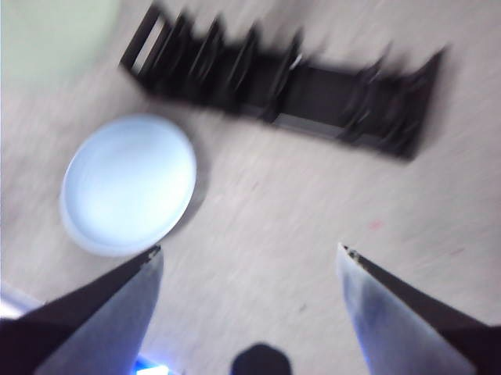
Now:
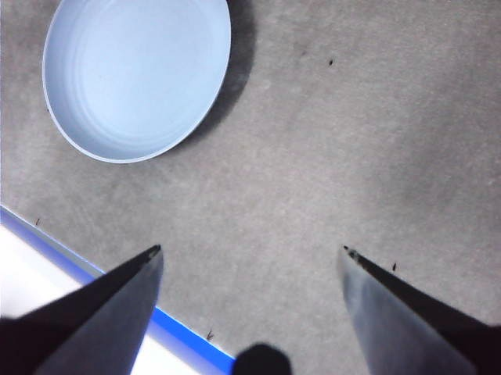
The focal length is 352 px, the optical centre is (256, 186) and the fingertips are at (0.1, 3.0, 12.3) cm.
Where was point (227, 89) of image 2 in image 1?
[192, 202]
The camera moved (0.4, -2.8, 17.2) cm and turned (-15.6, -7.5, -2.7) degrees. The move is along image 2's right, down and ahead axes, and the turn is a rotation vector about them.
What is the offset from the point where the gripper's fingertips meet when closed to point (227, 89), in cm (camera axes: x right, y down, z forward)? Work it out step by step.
Match in image 1: (192, 202)
Lens distortion: small
Without the rotation = (192, 202) rotated by (15.6, 7.5, 2.7) degrees = (240, 103)
Disparity in y = 103 - 89 = 14 px
Pixels from centre = 103 - 186 = -83 px
Depth = (focal length * move down - pixels from centre * move ahead) / disparity = (352 * (-2.8) - (-83) * 17.2) / 14 = (-985.6 - (-1427.6)) / 14 = 442 / 14 = 31.6 cm
Right of the camera = (x - centre x) * depth / focal length = (227 - 256) * 31.6 / 352 = -2.6 cm
Down from the camera = (y - centre y) * depth / focal length = (89 - 186) * 31.6 / 352 = -8.7 cm
Offset = (right, down, depth) - fingertips = (-2.6, -8.7, 31.6) - (0.1, 3.0, 12.3) = (-2.7, -11.7, 19.3) cm
If I closed now, would that point be between the fingertips? no
